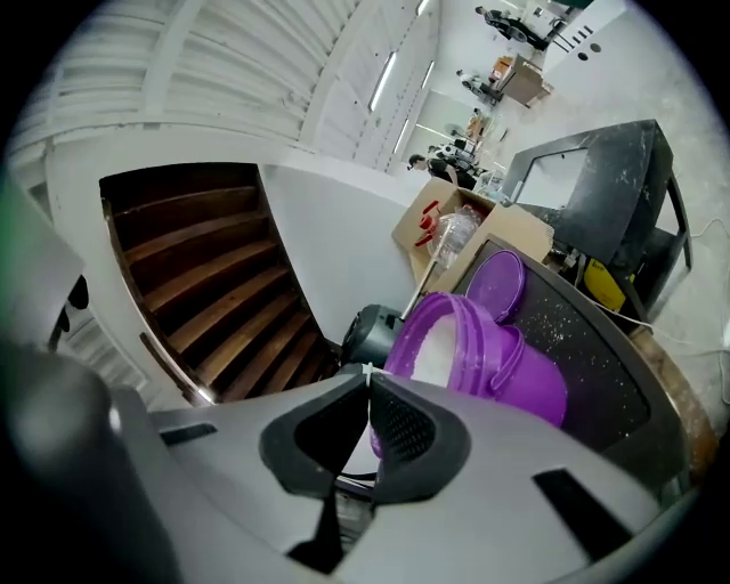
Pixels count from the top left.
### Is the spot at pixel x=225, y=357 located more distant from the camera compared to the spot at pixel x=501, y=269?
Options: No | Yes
Yes

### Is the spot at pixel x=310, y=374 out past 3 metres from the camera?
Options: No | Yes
No

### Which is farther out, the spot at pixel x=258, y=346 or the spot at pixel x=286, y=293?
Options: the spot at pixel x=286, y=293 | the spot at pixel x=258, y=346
the spot at pixel x=286, y=293

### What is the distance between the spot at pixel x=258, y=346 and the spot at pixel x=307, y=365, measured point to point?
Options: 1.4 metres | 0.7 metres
0.7 metres

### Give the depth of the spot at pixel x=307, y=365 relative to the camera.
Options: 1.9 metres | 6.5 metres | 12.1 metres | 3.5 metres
1.9 metres

